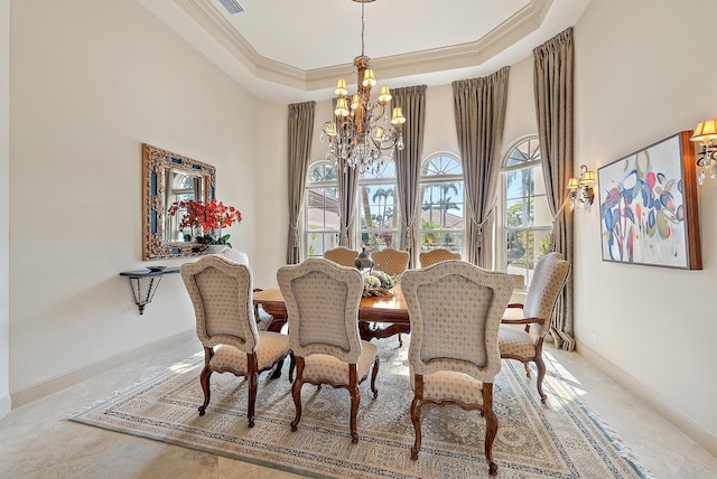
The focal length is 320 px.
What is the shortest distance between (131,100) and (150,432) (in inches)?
124

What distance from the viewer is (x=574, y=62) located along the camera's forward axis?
3654 mm

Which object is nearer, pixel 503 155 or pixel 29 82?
pixel 29 82

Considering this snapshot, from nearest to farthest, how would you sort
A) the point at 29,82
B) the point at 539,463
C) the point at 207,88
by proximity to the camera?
the point at 539,463, the point at 29,82, the point at 207,88

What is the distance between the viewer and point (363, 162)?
10.9 ft

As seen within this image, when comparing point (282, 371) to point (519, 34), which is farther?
point (519, 34)

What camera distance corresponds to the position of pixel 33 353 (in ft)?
8.20

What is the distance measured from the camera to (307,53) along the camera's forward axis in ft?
15.0

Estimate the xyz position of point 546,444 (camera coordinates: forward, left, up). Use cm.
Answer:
(196, -116, -127)

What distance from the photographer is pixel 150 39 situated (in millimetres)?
3535

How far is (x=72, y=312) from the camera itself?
277 centimetres

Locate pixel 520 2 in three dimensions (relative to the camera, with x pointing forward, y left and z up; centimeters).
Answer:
(358, -183, 268)

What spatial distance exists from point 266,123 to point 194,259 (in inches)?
109

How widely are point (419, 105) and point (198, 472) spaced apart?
502 centimetres

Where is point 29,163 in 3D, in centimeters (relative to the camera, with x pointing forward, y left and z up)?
(246, 256, 59)

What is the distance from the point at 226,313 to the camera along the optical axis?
215 centimetres

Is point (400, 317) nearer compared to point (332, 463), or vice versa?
point (332, 463)

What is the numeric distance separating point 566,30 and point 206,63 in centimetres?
457

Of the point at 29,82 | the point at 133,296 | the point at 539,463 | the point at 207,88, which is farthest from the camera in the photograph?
the point at 207,88

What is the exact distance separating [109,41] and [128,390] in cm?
327

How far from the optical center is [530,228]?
4.36 m

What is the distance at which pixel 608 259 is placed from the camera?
297 centimetres

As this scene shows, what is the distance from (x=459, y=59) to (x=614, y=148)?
249 centimetres
